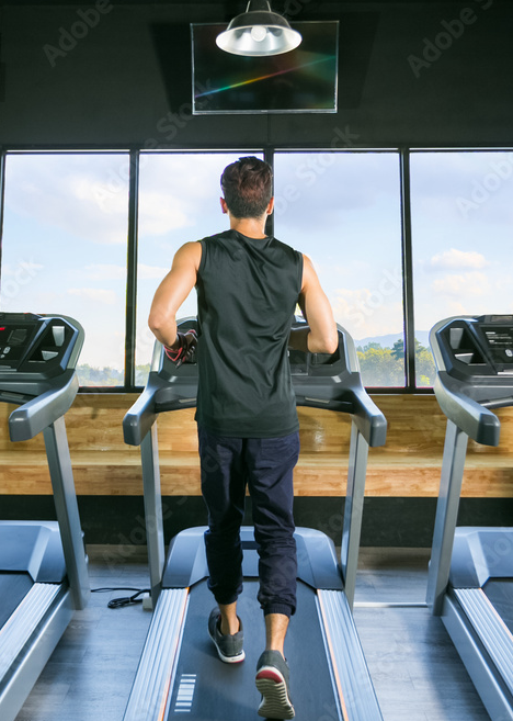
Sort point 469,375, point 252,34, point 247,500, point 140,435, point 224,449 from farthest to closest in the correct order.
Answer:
point 247,500 → point 252,34 → point 469,375 → point 140,435 → point 224,449

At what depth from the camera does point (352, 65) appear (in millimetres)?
4918

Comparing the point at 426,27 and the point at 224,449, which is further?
the point at 426,27

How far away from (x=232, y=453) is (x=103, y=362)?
9.92ft

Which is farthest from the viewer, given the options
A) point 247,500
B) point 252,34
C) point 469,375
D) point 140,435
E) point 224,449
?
point 247,500

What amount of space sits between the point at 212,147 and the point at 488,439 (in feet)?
10.7

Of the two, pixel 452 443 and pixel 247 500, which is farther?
pixel 247 500

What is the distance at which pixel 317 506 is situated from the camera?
4390 millimetres

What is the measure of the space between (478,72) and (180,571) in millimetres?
4047

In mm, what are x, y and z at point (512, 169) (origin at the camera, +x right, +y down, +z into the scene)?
(1862, -1388, 5006)

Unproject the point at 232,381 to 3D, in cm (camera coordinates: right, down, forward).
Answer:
(-7, 6, 206)

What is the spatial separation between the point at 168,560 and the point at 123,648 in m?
0.43

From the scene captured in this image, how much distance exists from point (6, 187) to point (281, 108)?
2096 millimetres

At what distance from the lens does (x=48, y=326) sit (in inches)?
126

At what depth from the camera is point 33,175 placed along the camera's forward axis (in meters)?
5.01

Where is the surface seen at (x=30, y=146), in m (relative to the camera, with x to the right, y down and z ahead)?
(-1.66, -1.56, 4.94)

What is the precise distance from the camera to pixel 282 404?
2.09 m

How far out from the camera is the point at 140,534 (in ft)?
14.2

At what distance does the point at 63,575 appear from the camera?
10.3 feet

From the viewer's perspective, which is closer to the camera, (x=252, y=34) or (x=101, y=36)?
(x=252, y=34)

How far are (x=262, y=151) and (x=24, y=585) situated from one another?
11.0 feet

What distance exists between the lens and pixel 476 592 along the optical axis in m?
3.02

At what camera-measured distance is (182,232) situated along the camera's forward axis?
5020 millimetres
